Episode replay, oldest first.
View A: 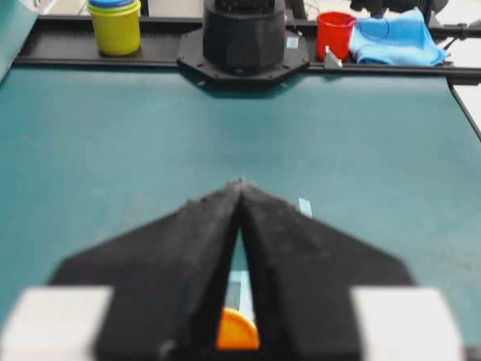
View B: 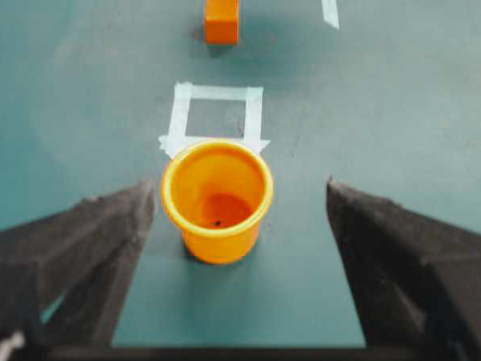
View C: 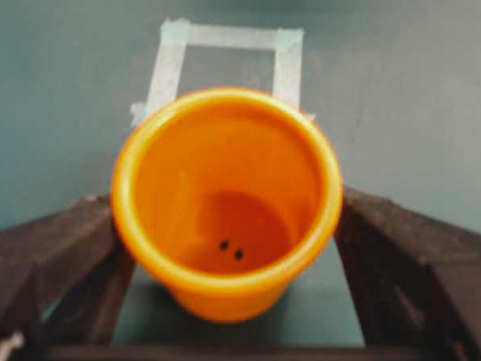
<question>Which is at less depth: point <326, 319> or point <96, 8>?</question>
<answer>Point <326, 319>.</answer>
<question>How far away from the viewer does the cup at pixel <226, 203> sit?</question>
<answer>Roughly 16.5 cm.</answer>
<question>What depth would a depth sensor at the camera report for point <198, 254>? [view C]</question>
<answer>Roughly 16.7 cm.</answer>
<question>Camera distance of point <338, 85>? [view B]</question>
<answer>Roughly 38.1 cm.</answer>
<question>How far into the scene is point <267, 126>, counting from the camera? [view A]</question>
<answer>Roughly 69.3 cm.</answer>
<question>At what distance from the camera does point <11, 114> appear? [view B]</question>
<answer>Roughly 36.2 cm.</answer>
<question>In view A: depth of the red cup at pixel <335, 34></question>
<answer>Roughly 82.4 cm.</answer>
